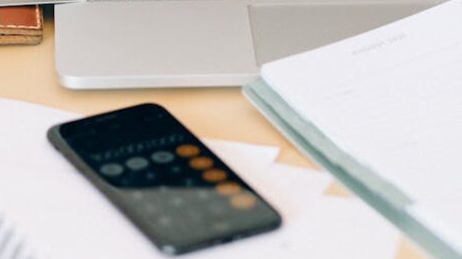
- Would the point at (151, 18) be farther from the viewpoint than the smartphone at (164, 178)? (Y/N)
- Y
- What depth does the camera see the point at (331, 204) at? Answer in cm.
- 80.1 cm
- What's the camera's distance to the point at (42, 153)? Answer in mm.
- 837 mm
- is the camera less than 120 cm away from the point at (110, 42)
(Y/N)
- Y
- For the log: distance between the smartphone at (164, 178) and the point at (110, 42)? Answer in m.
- 0.130 m
